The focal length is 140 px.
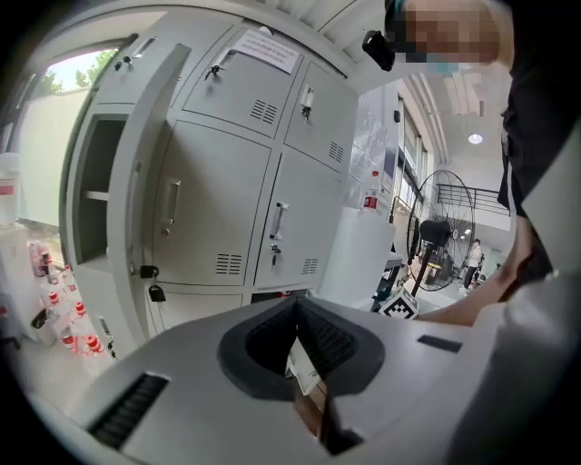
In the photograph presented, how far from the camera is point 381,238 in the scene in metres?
0.666

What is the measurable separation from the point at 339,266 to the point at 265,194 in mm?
405

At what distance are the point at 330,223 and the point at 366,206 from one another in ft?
0.834

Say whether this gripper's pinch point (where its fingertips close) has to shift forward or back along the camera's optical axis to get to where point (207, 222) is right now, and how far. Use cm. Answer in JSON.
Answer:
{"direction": "forward", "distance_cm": 20.6}

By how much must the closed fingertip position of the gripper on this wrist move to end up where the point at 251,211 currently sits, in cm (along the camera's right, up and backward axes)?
(-12.6, 10.8, -25.7)

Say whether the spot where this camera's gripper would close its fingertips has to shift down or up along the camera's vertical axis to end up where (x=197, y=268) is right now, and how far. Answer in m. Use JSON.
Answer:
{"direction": "down", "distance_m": 0.049}

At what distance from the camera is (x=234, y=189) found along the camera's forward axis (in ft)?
1.090

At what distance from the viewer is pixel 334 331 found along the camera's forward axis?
64 mm

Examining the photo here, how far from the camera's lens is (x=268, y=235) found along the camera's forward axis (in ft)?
1.315

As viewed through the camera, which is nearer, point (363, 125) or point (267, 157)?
point (267, 157)

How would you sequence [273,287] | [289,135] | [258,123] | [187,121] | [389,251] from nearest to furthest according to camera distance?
[187,121], [258,123], [289,135], [273,287], [389,251]

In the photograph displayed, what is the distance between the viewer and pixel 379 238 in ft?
2.148

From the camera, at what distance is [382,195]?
1.482 meters

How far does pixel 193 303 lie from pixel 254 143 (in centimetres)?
49.6

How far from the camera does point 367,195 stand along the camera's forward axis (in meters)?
0.624

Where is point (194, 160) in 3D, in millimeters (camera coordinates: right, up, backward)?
(-239, 170, -267)

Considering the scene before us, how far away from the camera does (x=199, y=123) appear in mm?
246

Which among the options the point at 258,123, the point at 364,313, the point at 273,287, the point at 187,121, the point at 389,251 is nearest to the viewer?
the point at 364,313

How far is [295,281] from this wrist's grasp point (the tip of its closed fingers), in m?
0.407

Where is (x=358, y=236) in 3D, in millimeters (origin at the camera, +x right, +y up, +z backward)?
(270, -24, -542)

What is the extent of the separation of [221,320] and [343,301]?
0.690m

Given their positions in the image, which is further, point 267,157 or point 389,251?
point 389,251

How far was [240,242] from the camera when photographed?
369mm

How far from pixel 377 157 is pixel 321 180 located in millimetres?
581

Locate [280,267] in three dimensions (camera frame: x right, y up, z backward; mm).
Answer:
(-42, -123, -447)

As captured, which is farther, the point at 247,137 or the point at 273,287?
the point at 273,287

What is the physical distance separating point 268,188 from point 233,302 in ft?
1.234
